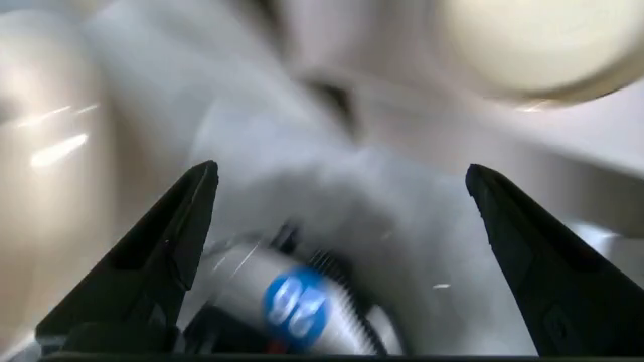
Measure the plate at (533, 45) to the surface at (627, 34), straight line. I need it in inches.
Straight line: 2.1 in.
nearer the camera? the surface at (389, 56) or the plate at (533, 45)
Going with the plate at (533, 45).
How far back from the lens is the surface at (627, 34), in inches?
Close to 8.8 in.
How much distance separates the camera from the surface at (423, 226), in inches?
That's 26.0 in.
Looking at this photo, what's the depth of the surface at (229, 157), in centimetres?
Roughly 81.6 cm.
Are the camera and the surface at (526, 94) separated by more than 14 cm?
Yes
